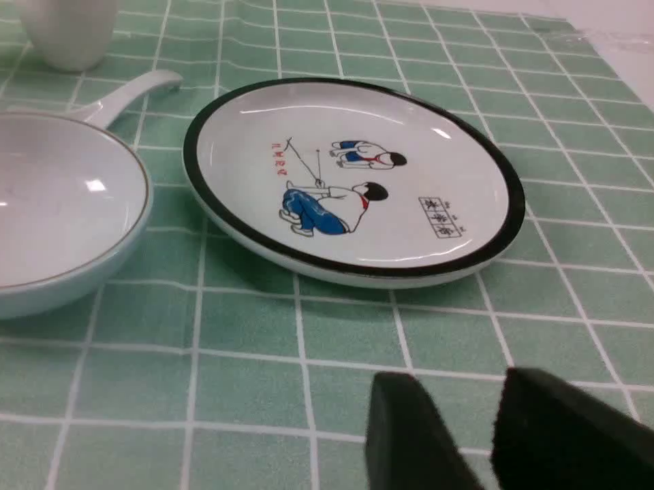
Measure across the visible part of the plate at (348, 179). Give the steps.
Real size ≈ 18.7 cm
Edge pixels: (184, 149), (523, 217)
Size in pixels = √((523 - 184)² + (217 - 149)²) = 346 px
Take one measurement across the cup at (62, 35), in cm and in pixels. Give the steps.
Real size ≈ 5.6 cm
Edge pixels: (28, 35), (112, 35)
Size in pixels = 112 - 28 = 84 px
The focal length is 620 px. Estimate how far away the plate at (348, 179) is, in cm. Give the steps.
Depth = focal length × real size / size in pixels = 620 × 18.7 / 346 = 33.5 cm
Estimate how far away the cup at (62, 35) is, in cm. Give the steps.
Depth = focal length × real size / size in pixels = 620 × 5.6 / 84 = 41.3 cm
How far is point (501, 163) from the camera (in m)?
0.369
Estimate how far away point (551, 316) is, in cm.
31.1
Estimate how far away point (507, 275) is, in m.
0.332
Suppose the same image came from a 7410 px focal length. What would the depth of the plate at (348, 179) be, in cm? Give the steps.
Depth = focal length × real size / size in pixels = 7410 × 18.7 / 346 = 400.5 cm
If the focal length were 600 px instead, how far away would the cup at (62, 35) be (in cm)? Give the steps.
Depth = focal length × real size / size in pixels = 600 × 5.6 / 84 = 40.0 cm
